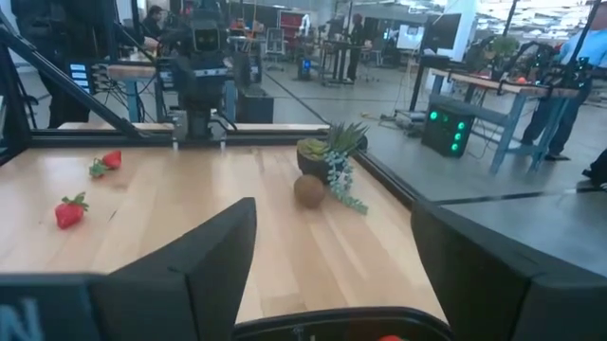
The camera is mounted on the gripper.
In this image, is the brown round fruit narrower than 0.8in? True or false? False.
What distance is there between the small red strawberry at (98, 170) and the brown round fruit at (308, 188) in inches? 15.1
In this picture, how far from the camera is the brown round fruit in inches? 20.3
What is the distance between the camera and the small red strawberry at (98, 170) in inches? 21.7
